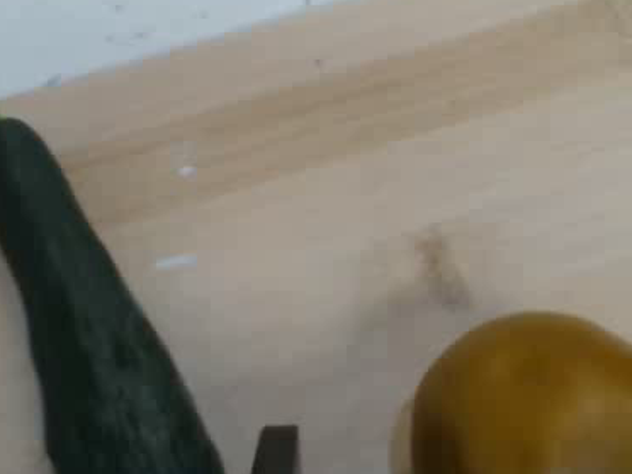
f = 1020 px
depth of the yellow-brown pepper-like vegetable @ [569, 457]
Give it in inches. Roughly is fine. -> Roughly 7 inches.
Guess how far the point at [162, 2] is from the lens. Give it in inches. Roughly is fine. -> Roughly 11 inches.
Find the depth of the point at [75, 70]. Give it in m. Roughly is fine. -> Roughly 0.28 meters.
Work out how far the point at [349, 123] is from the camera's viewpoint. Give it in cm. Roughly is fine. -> Roughly 26 centimeters.
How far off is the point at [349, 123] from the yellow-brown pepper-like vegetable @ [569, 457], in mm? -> Roughly 115 millimeters.
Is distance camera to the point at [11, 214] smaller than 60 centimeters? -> Yes.
